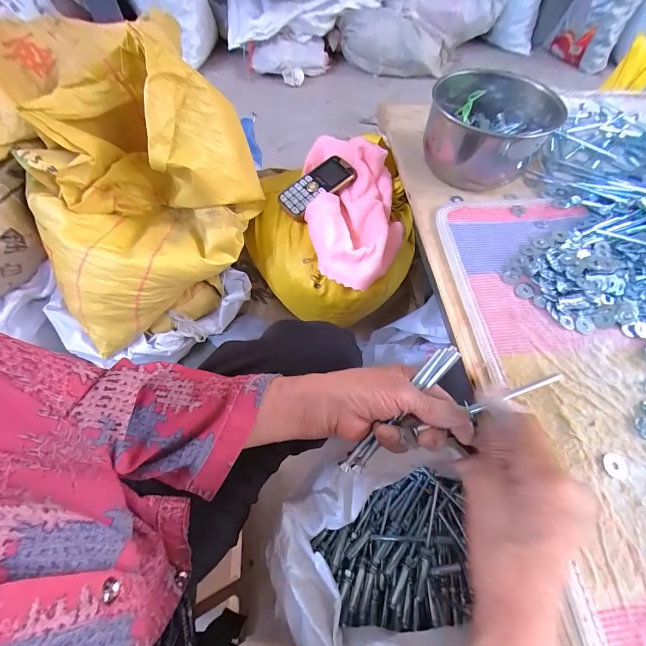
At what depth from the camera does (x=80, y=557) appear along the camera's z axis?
0.204 meters

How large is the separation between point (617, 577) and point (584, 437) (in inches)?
4.03

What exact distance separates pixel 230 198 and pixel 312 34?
1.533m

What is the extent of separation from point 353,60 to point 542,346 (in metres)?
1.708

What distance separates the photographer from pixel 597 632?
217mm

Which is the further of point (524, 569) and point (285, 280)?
point (285, 280)

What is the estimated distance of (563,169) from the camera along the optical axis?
47.6cm

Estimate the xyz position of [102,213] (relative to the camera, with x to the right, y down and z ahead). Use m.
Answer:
(-0.314, -0.156, 0.437)

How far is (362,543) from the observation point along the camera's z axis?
419 mm

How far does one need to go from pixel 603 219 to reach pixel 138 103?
0.647 m

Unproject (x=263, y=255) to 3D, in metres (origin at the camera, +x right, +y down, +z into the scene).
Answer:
(-0.102, -0.117, 0.531)

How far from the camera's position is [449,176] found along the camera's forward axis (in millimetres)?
449

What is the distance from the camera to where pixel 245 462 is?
15.14 inches

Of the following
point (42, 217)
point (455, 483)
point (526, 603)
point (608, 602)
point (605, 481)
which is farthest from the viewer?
point (455, 483)

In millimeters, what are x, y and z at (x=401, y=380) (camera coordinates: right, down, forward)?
(68, 50, 268)

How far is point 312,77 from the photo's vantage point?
161.5 cm

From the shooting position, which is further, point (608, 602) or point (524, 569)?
point (608, 602)

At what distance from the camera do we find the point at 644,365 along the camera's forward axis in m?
0.321

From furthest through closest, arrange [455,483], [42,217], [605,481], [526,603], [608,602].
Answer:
[455,483] → [42,217] → [605,481] → [608,602] → [526,603]

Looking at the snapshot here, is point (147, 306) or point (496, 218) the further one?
point (147, 306)

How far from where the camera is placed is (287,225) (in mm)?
487

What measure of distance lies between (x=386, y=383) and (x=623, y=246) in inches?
14.79

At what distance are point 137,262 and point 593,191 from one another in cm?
64.3
